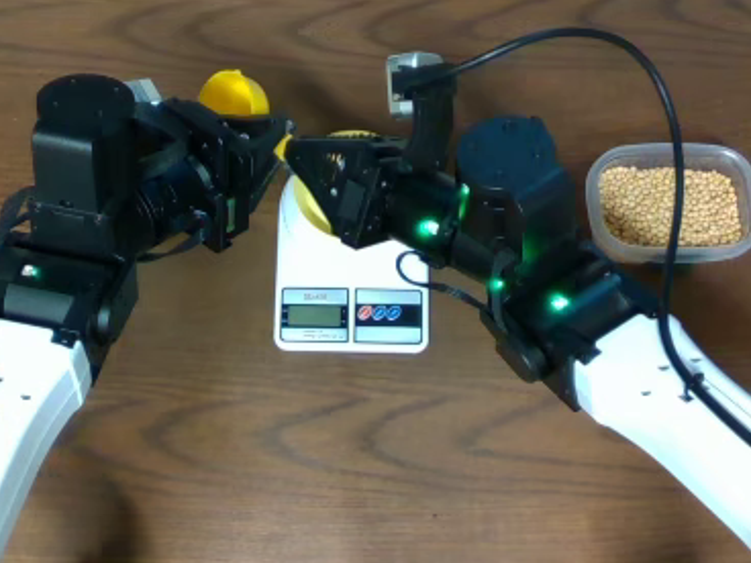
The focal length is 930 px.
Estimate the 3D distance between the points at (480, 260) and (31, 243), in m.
0.285
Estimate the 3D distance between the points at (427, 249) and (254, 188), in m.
0.133
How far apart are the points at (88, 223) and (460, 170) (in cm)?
22.1
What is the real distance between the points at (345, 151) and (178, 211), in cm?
12.6
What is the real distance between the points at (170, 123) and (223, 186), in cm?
5.8
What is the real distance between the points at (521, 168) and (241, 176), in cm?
20.3
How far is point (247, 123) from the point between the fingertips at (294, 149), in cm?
4.2
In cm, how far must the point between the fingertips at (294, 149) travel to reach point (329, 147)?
4.5
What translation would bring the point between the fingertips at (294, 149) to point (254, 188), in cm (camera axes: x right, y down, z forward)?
-2.9, 3.3, -3.7
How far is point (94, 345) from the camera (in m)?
0.546
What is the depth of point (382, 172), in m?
0.618
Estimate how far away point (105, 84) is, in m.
0.561
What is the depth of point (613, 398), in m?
0.527
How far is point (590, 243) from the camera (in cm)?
59.4
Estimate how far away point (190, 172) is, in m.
0.628
